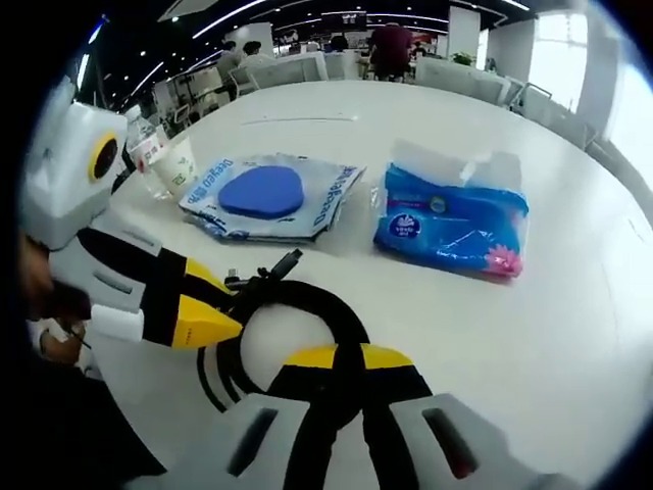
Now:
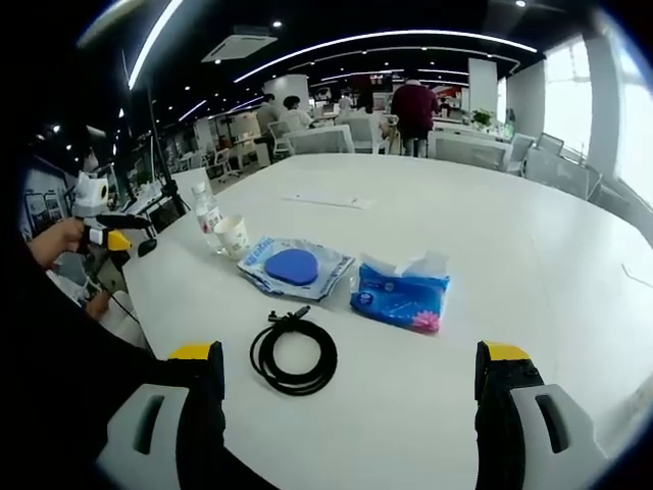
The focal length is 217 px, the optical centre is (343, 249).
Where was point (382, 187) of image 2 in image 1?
[371, 103]
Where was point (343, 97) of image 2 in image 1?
[310, 42]
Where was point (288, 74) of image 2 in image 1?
[250, 23]
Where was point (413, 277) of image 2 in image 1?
[480, 187]
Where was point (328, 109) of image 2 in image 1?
[294, 52]
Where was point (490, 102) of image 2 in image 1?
[471, 49]
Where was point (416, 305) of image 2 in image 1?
[485, 236]
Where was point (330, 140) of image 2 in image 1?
[299, 71]
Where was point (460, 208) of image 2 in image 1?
[473, 128]
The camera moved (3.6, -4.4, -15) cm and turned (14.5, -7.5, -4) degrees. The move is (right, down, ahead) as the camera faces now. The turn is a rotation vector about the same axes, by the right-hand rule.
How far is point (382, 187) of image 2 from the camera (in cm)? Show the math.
Match in image 1: (371, 103)
Lens distortion: too large to triangulate
Estimated depth ≈ 69.4 cm
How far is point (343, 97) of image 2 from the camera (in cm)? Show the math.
Match in image 1: (310, 42)
Lens distortion: too large to triangulate
Estimated depth ≈ 295.7 cm
